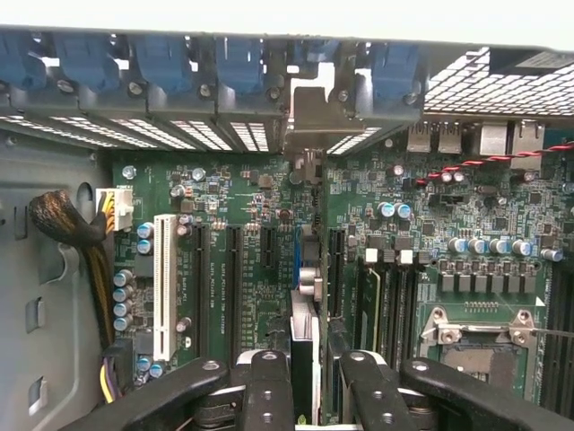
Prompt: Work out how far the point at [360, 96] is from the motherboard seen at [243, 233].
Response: 12.9 centimetres

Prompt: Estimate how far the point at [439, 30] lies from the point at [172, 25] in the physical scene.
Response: 4.8 centimetres

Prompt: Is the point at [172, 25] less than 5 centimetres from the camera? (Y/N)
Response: N

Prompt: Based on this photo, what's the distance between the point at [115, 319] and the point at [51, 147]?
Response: 10.8 centimetres

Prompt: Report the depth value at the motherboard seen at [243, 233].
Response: 21.5 centimetres

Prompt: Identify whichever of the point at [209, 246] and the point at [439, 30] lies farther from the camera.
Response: the point at [209, 246]

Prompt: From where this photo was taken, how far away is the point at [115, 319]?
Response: 21.6 centimetres

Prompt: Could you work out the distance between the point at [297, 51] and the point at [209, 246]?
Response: 14.1 centimetres

